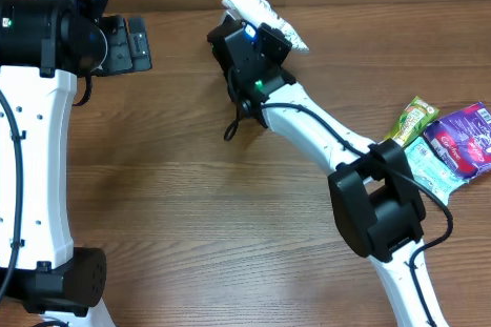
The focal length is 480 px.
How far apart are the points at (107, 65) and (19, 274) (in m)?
0.264
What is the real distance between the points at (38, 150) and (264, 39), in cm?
50.4
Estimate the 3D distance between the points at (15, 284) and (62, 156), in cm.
14.6
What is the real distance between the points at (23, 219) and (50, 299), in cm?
7.6
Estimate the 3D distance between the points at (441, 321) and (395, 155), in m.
0.260
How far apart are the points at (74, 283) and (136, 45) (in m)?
0.310
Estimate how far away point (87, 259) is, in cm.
47.6
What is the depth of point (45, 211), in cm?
42.3
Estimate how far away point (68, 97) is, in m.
0.443
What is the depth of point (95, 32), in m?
0.519
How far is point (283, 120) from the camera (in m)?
0.656
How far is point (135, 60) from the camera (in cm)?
60.8
